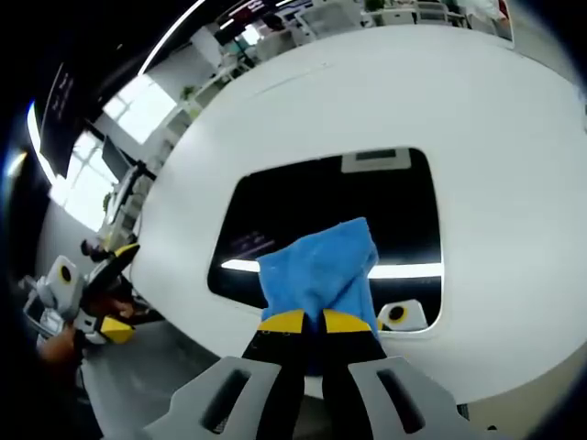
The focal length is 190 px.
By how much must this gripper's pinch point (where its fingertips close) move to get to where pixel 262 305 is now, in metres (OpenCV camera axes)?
(-0.047, 0.016, 0.028)

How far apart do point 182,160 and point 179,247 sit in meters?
0.374

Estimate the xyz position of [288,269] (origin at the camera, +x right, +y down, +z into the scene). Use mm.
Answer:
(-10, 29, 124)

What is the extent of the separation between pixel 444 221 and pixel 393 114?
0.152 m

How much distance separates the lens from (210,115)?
617mm

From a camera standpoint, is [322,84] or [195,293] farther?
[322,84]

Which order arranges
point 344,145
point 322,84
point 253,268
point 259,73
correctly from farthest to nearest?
point 259,73 → point 322,84 → point 344,145 → point 253,268

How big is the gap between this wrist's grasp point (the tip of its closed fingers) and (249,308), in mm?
73

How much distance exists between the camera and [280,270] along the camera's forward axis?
12.7 centimetres

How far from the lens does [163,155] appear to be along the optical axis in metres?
3.566

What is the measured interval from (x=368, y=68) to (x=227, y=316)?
0.473 meters

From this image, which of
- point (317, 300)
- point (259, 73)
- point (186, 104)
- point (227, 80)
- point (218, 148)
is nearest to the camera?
point (317, 300)

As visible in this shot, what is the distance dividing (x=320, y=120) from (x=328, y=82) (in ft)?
0.492

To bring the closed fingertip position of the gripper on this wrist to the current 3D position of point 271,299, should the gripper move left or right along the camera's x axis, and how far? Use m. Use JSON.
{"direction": "left", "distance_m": 0.033}

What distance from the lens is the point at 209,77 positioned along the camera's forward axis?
4010 mm

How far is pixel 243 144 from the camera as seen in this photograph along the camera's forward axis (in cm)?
31.9

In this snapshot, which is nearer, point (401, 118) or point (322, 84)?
point (401, 118)

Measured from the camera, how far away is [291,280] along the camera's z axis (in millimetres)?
118

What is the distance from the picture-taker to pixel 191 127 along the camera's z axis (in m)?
0.723

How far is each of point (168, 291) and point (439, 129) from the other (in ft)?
1.420

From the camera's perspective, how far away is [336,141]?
0.212 meters

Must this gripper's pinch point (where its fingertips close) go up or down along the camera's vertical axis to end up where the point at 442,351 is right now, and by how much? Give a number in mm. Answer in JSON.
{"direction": "down", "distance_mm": 30}

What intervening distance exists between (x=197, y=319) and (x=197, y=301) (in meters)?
0.024

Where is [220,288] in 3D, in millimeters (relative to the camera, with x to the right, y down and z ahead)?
(-90, 69, 185)

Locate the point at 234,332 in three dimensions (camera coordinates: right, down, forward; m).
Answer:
(-0.069, 0.107, 0.160)

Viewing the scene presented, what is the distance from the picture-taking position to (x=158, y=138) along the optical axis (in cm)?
336.3

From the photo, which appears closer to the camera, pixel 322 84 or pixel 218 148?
pixel 322 84
